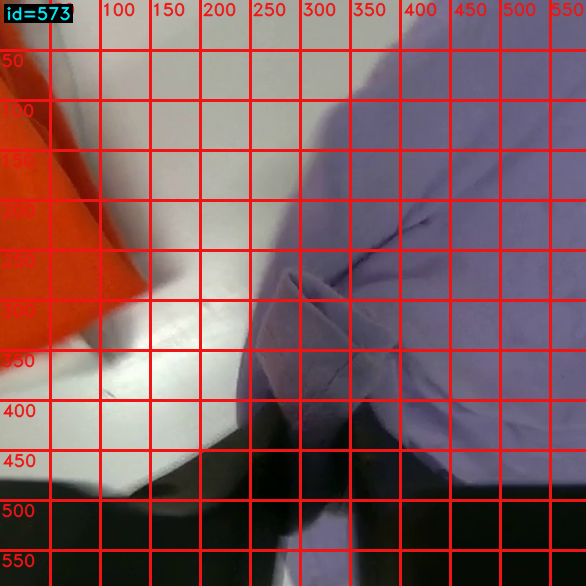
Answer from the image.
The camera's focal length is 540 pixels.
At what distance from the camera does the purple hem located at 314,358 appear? From where the picture was taken, the purple hem located at 314,358 is about 12.9 cm away.
